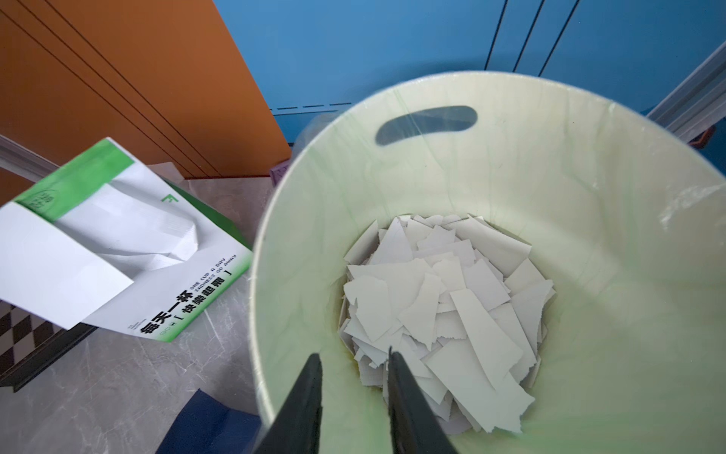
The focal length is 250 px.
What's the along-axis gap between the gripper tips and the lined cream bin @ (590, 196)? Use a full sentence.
The lined cream bin @ (590, 196) lies ahead of the gripper tips, along the gripper axis, by 125 millimetres.

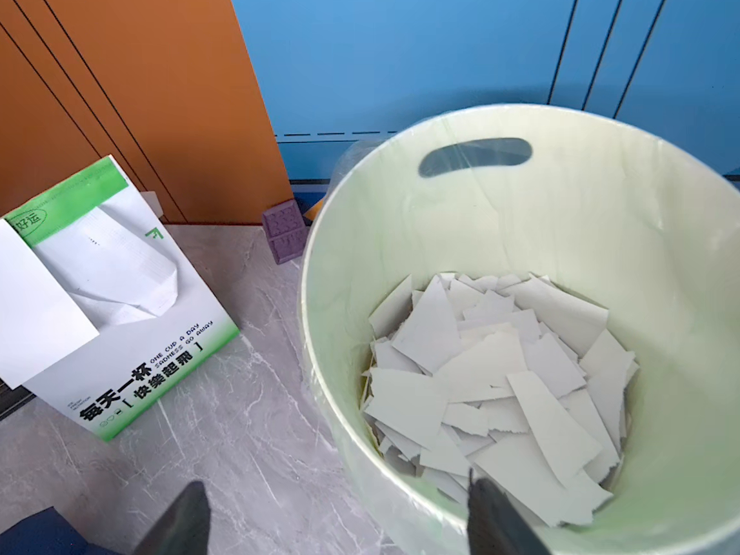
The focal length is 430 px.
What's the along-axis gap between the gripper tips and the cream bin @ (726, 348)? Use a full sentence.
The cream bin @ (726, 348) lies ahead of the gripper tips, along the gripper axis, by 146 millimetres.

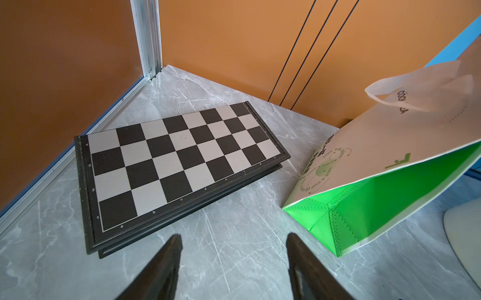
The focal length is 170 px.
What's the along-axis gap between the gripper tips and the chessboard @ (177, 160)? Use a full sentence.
The chessboard @ (177, 160) lies ahead of the gripper tips, along the gripper axis, by 163 millimetres.

